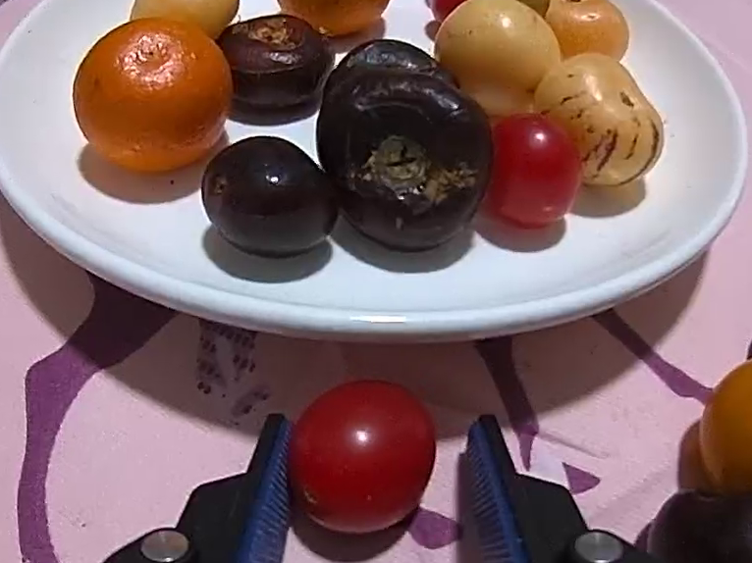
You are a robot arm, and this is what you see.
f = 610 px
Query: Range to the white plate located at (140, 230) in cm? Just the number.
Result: 15.0
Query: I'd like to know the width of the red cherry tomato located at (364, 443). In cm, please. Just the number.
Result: 2.7
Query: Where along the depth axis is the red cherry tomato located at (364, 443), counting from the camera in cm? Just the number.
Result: 10.3
